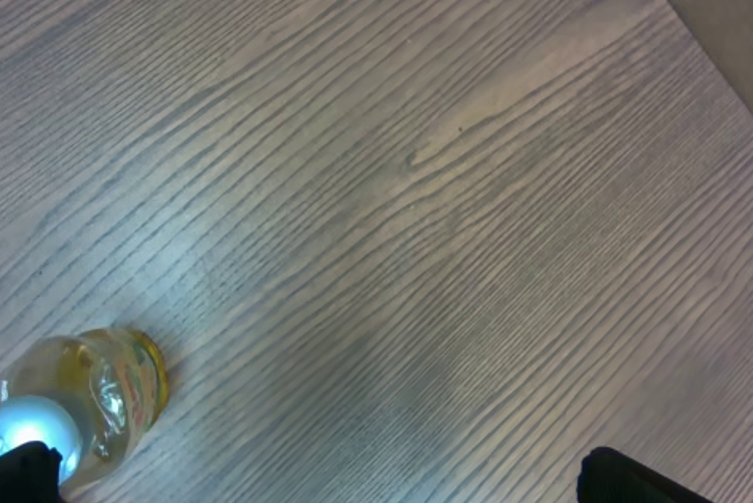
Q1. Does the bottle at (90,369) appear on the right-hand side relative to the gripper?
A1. no

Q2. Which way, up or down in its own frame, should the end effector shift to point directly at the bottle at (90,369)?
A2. down

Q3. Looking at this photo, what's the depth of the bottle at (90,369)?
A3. 0.216 metres

